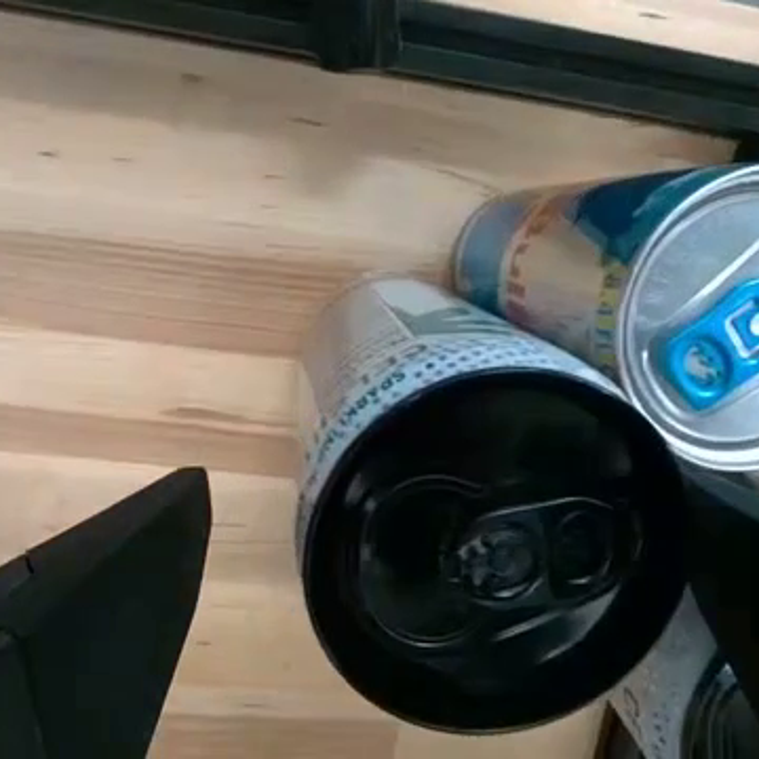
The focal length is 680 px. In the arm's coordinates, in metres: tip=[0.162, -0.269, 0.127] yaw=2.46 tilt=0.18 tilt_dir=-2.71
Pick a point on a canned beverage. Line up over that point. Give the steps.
Canned beverage: at (713, 277)
Spot straight below the gripper: (458, 495)
Gap right in the picture ≈ 0.042 m
Gap up in the picture ≈ 0.034 m
Picture right, in the arm's axes = (cos(yaw), sin(yaw)) = (cos(2.46), sin(2.46)) = (-0.777, 0.630)
Picture up, in the arm's axes = (-sin(yaw), cos(yaw)) = (-0.630, -0.777)
Move = gap right · picture right + gap up · picture up = 0.042 · (-0.777, 0.630) + 0.034 · (-0.630, -0.777) = (-0.054, 0.000) m
Target = tip + move = (0.162, -0.269) + (-0.054, 0.000) = (0.108, -0.269) m
Length of the move = √((-0.054)² + 0.000²) = 0.054 m
Lined up before the move (within 0.02 m)? 0.054 ≥ 0.02, so no
